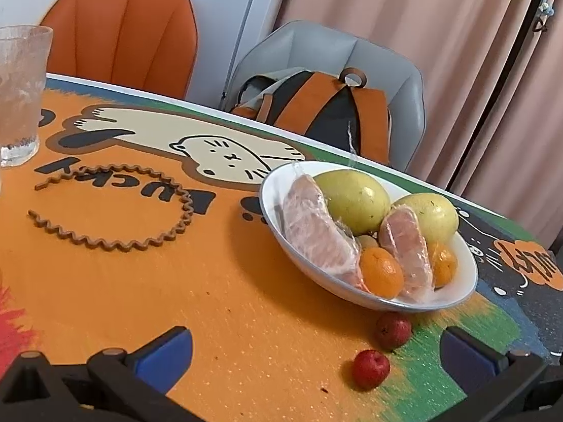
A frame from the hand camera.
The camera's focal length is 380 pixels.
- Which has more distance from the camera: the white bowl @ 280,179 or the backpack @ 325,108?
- Looks like the backpack.
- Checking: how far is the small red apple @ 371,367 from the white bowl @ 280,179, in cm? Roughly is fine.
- My estimate is 19 cm.
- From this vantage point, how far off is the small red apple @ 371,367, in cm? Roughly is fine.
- Somewhere near 22 cm.
